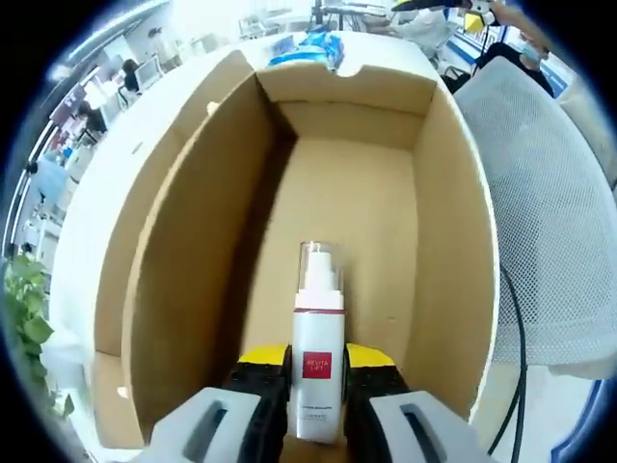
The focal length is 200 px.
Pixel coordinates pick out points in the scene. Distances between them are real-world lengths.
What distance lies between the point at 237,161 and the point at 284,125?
0.255 ft

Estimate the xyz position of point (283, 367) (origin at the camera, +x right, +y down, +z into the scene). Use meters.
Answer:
(-0.015, 0.053, 0.081)

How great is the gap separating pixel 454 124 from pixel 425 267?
0.323 ft

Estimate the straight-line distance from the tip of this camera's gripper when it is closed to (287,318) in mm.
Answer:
29

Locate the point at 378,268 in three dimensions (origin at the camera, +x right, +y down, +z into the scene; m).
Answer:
(0.046, 0.014, 0.151)

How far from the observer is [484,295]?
0.193 ft

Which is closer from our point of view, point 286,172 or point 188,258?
point 188,258

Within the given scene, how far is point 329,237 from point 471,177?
0.112 m

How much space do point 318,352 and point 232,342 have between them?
84 millimetres

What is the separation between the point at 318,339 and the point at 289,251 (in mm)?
79

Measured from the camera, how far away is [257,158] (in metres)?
0.166

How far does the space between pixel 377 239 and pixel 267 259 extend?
3.51 inches

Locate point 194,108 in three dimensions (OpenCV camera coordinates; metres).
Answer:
(-0.143, -0.164, 0.159)

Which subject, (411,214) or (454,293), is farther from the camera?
(411,214)

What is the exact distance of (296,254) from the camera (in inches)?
6.25

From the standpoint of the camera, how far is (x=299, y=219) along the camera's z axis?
168mm

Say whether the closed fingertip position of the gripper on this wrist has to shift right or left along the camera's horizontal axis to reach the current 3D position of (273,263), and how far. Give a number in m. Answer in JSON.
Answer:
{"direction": "left", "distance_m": 0.033}

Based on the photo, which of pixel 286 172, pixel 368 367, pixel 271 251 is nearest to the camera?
pixel 368 367

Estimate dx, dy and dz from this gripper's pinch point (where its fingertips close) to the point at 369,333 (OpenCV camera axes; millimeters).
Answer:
(41, 10, 13)

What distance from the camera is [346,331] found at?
0.457ft

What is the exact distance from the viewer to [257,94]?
0.133m

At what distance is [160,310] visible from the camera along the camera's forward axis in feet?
0.272

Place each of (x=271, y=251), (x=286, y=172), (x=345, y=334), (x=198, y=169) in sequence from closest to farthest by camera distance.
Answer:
(x=198, y=169) < (x=345, y=334) < (x=271, y=251) < (x=286, y=172)

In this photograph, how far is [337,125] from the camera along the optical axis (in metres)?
0.171

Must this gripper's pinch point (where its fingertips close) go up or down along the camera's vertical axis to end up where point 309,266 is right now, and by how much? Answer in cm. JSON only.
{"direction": "up", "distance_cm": 4.1}

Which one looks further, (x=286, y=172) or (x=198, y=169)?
(x=286, y=172)

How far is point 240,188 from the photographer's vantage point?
0.494 ft
